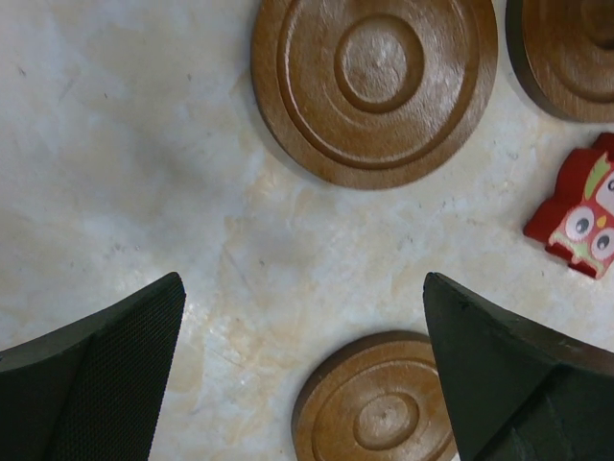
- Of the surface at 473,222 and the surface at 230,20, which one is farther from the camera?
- The surface at 473,222.
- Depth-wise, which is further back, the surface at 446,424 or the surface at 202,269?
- The surface at 446,424.
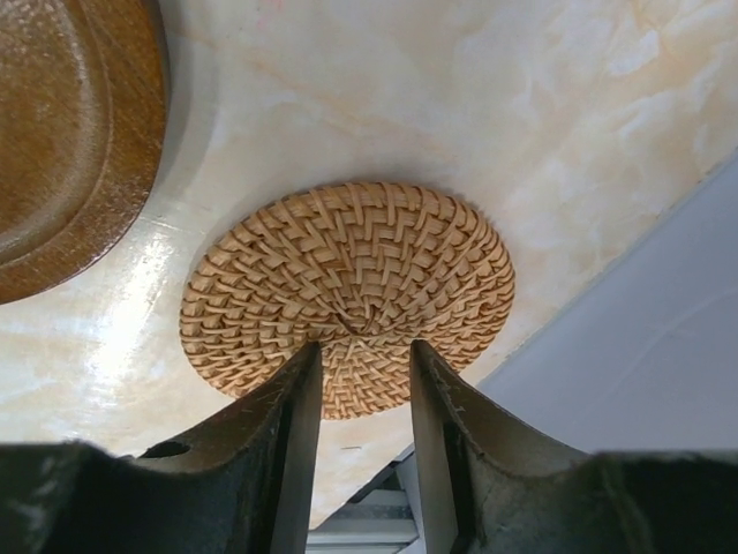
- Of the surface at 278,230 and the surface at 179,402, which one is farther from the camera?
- The surface at 179,402.
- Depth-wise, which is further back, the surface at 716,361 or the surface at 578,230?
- The surface at 716,361.
